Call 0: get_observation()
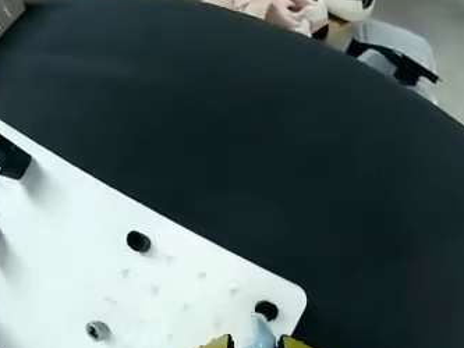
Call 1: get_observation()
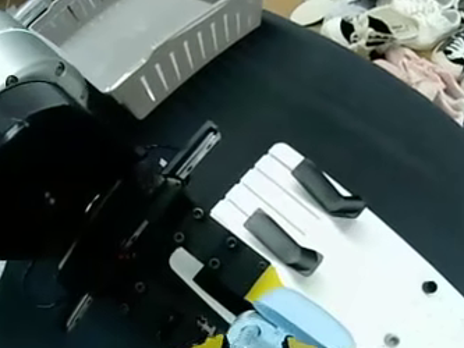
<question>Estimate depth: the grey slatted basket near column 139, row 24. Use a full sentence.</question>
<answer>As far as I can tell, the grey slatted basket near column 139, row 24 is 16.9 in from the camera.</answer>
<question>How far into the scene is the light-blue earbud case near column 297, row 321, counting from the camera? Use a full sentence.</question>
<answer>In this image, the depth of the light-blue earbud case near column 297, row 321 is roughly 3.8 in.</answer>
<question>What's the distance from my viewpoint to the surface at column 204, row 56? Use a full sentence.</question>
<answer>The depth of the surface at column 204, row 56 is 13.5 in.</answer>
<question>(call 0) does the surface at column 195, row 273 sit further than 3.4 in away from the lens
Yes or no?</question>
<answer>Yes.</answer>
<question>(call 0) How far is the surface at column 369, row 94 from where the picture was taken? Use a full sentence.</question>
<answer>From where the picture was taken, the surface at column 369, row 94 is about 7.9 in away.</answer>
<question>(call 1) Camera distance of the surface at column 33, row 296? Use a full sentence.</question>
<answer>The distance from the camera to the surface at column 33, row 296 is 10.6 in.</answer>
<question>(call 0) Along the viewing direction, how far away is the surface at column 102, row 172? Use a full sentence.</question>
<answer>The z-distance from the camera to the surface at column 102, row 172 is 7.3 in.</answer>
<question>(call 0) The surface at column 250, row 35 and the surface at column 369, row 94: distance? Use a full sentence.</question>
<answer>Measured in 3D, the distance from the surface at column 250, row 35 to the surface at column 369, row 94 is 4.1 in.</answer>
